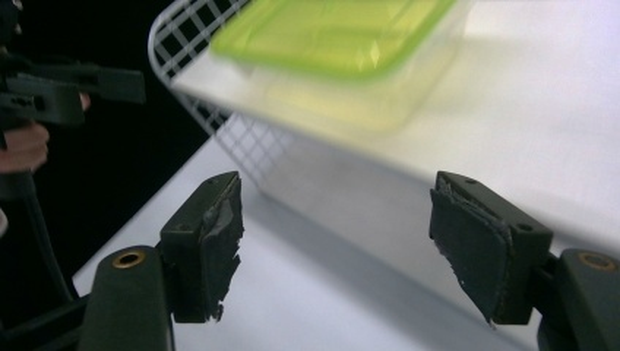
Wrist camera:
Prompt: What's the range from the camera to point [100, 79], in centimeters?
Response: 24.9 centimeters

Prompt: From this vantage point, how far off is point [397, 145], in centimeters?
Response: 17.5 centimeters

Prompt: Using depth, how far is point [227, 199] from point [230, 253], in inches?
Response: 0.6 inches

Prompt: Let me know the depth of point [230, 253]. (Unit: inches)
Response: 3.3 inches

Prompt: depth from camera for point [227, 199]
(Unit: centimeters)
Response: 8.6 centimeters

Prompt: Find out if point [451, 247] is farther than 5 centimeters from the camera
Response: yes

